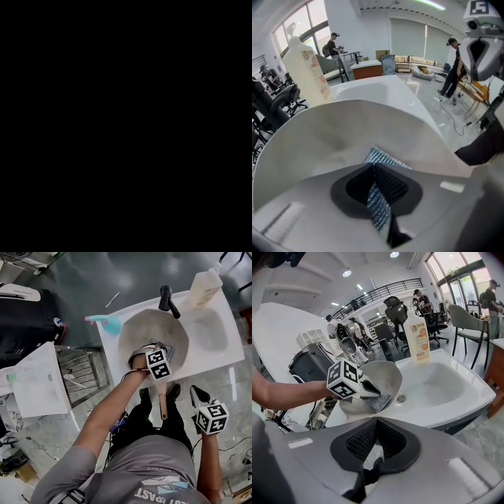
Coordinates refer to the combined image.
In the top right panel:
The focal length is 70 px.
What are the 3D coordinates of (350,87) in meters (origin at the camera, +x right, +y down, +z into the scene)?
(-0.134, -0.193, 0.324)

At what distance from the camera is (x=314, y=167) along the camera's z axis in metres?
0.112

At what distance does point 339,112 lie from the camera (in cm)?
13.1

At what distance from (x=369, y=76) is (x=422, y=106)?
40.57 inches

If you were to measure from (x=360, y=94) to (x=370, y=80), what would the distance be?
0.131m

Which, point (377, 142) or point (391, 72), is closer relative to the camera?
point (377, 142)

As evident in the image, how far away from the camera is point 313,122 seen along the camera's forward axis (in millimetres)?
115

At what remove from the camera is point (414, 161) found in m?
0.114

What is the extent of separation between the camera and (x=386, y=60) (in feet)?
7.876

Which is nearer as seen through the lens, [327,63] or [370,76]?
[327,63]

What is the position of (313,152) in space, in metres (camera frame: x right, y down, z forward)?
(-0.135, 0.057, 0.119)

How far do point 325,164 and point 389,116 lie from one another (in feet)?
0.548

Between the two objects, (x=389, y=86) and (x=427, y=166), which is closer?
(x=427, y=166)

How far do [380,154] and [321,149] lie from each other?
12.7 centimetres

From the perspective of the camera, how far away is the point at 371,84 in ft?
1.044

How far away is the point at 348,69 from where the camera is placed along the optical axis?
222.8 cm

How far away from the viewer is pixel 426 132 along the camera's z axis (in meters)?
0.105
